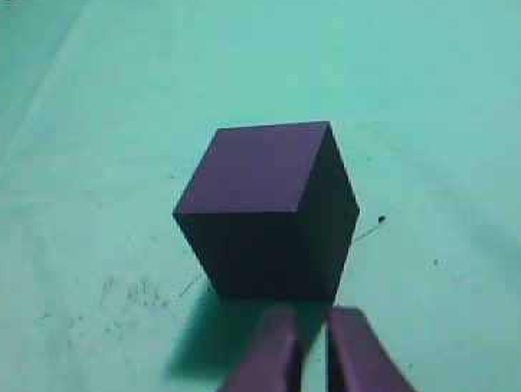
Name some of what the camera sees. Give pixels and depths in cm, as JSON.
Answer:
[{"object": "cube block", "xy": [262, 205], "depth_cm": 27.8}]

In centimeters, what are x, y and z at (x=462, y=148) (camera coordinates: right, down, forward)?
(10.1, -2.3, 34.7)

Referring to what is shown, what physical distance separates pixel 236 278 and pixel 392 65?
0.602ft

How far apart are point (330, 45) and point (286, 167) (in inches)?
7.85

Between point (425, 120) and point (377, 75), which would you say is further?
point (377, 75)

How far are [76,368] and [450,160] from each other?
0.652 ft

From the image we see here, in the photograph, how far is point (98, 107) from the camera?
1.657 feet

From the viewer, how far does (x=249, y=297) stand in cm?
32.1

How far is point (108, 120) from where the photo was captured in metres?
0.49

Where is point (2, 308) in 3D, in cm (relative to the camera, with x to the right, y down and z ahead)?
(-13.0, 5.7, 37.5)

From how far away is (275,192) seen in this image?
281 millimetres

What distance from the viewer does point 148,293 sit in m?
0.35

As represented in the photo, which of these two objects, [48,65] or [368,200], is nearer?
[368,200]

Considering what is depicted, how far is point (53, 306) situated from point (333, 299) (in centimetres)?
14.4

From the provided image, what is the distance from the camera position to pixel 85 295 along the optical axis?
36.0cm

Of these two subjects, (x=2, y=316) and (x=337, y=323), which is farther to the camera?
(x=2, y=316)

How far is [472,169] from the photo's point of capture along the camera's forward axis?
0.33m

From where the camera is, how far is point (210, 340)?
1.022ft
